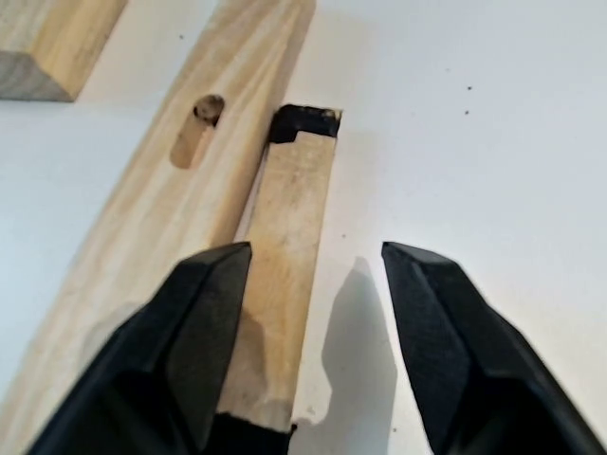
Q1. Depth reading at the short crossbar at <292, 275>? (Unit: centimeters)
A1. Maybe 10.3 centimeters.

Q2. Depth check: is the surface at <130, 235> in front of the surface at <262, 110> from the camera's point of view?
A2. Yes.

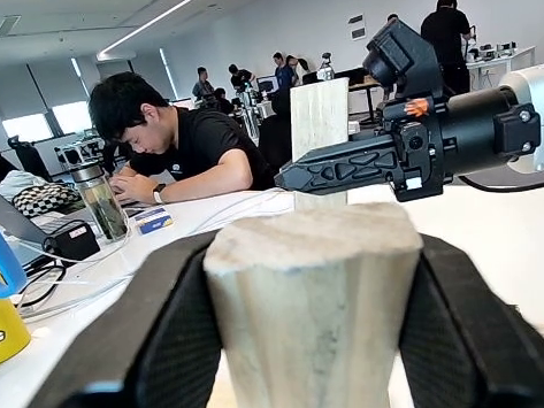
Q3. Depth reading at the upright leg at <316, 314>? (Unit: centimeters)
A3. Maybe 7.1 centimeters.

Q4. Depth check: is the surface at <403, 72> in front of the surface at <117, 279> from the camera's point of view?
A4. Yes.

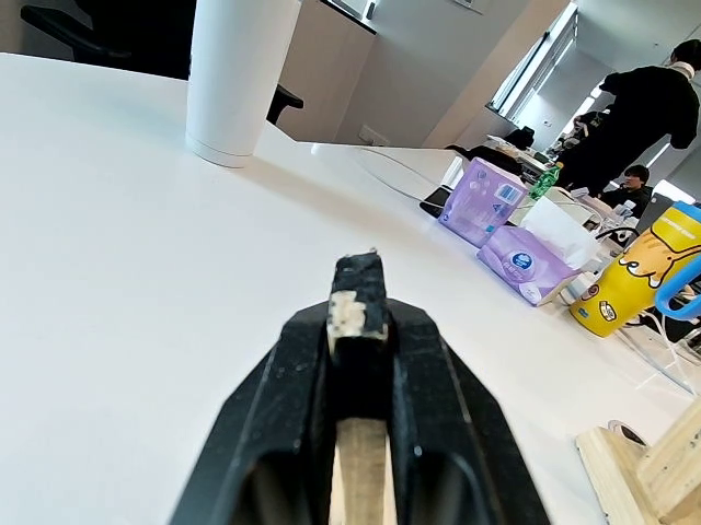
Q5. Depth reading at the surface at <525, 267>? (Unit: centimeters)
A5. Maybe 48.9 centimeters.

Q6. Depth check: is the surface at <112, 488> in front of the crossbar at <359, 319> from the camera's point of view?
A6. No.

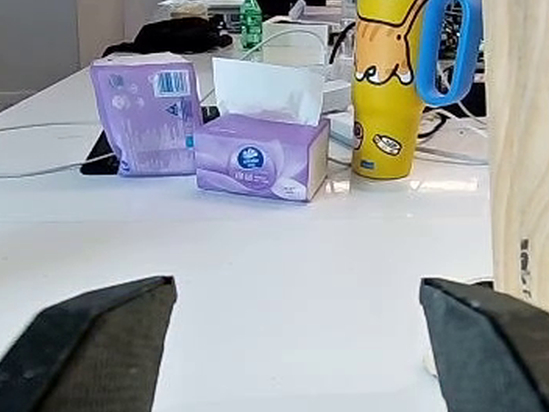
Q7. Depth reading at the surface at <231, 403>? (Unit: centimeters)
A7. Maybe 23.9 centimeters.

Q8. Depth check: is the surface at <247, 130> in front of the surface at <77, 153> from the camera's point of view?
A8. Yes.

